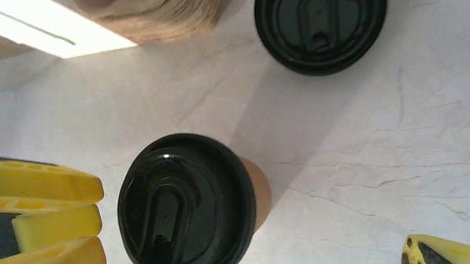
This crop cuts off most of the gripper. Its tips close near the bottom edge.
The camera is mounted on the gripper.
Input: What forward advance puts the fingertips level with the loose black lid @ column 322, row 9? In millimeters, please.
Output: Looks like 179 mm.
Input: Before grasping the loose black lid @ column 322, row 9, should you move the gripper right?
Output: Yes
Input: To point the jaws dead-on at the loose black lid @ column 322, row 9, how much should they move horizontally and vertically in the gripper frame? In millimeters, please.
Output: Go 53 mm right and 56 mm up.
